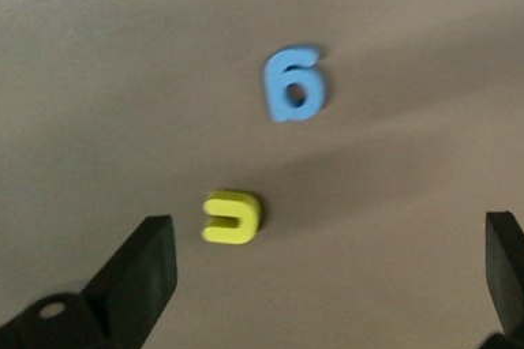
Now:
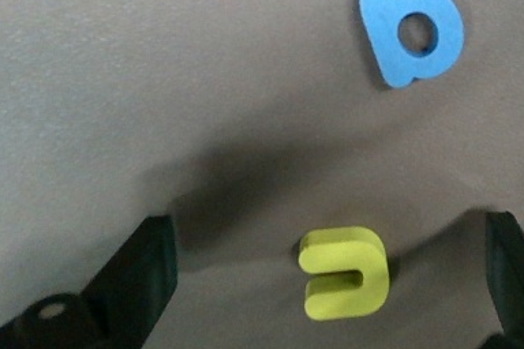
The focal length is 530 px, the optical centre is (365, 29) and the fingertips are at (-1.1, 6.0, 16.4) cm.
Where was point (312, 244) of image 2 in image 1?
[214, 198]
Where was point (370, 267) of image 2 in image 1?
[246, 218]
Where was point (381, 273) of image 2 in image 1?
[251, 222]
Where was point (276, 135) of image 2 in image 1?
[205, 132]
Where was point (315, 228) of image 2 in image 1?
[219, 188]
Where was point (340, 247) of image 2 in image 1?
[231, 203]
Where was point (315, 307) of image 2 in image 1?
[210, 234]
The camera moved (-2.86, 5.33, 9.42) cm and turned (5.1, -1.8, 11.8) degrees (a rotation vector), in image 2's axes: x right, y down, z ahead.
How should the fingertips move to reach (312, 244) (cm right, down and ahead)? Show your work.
In image 1: (214, 198)
Lens distortion: small
With the camera's turn undone = (214, 198) rotated by (-5.1, 1.8, -11.8) degrees = (270, 277)
Shift in x = 270 - 312 = -42 px
Pixels from centre = 270 - 365 = -95 px
Depth = (focal length * move right - pixels from centre * move ahead) / shift = (530 * (-2.86) - (-95) * 9.42) / (-42) = (-1515.8 - (-894.9)) / (-42) = -620.9 / (-42) = 14.8 cm
Right of the camera = (x - centre x) * depth / focal length = (312 - 365) * 14.8 / 530 = -1.5 cm
Down from the camera = (y - centre y) * depth / focal length = (244 - 29) * 14.8 / 530 = 6.0 cm
Offset = (right, down, depth) - fingertips = (-1.5, 6.0, 14.8) - (-1.1, 6.0, 16.4) = (-0.4, 0.0, -1.6) cm
If I closed now, would that point be between the fingertips? yes
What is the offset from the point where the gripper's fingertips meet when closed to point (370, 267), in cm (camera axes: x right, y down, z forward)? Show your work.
In image 1: (246, 218)
Lens distortion: small
With the camera's turn undone = (246, 218) rotated by (-5.1, 1.8, -11.8) degrees = (306, 291)
Shift in x = 306 - 370 = -64 px
Pixels from centre = 306 - 365 = -59 px
Depth = (focal length * move right - pixels from centre * move ahead) / shift = (530 * (-2.86) - (-59) * 9.42) / (-64) = (-1515.8 - (-555.78)) / (-64) = -960.02 / (-64) = 15.0 cm
Right of the camera = (x - centre x) * depth / focal length = (370 - 365) * 15.0 / 530 = 0.1 cm
Down from the camera = (y - centre y) * depth / focal length = (267 - 29) * 15.0 / 530 = 6.7 cm
Offset = (right, down, depth) - fingertips = (0.1, 6.7, 15.0) - (-1.1, 6.0, 16.4) = (1.2, 0.7, -1.4) cm
If I closed now, would that point be between the fingertips? yes
